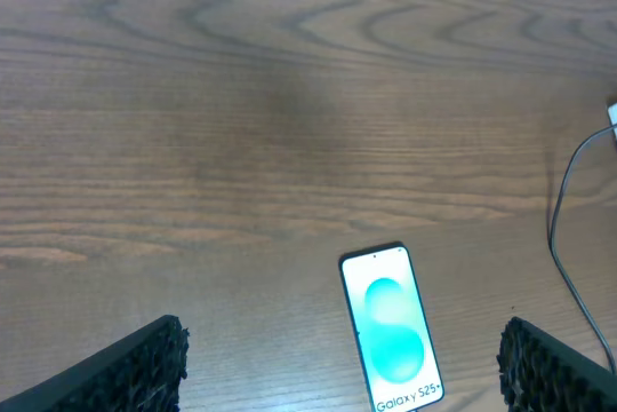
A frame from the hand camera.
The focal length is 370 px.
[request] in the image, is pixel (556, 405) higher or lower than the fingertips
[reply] In the image, pixel (556, 405) appears lower than the fingertips.
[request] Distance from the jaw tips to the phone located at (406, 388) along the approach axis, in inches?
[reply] Estimated 6.9 inches.
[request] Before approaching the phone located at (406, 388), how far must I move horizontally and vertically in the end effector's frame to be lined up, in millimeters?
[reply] Move 58 millimeters to the right and 245 millimeters down.
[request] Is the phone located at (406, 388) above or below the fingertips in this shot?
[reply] In the shot, the phone located at (406, 388) is below the fingertips.
